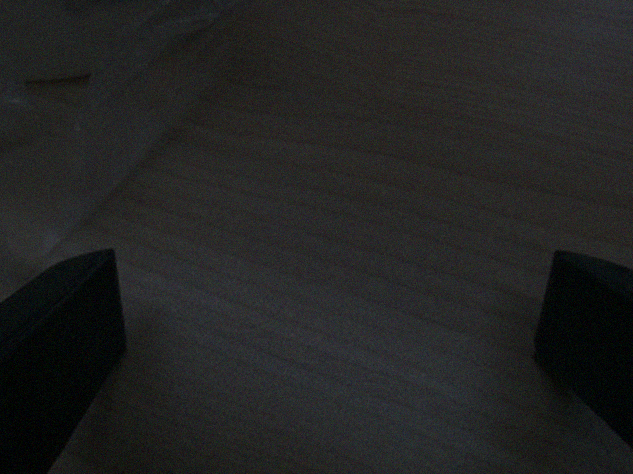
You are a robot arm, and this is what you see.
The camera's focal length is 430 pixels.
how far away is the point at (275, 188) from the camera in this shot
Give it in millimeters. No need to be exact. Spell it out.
One hundred sixteen millimetres.
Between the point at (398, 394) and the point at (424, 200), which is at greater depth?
The point at (424, 200).
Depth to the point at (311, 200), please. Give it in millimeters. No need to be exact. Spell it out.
One hundred fifteen millimetres.
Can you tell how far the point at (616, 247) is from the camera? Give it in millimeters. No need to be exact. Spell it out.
One hundred thirteen millimetres.
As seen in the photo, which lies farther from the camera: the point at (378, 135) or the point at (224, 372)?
The point at (378, 135).
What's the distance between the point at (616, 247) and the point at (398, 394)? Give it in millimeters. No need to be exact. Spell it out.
Sixty-eight millimetres.
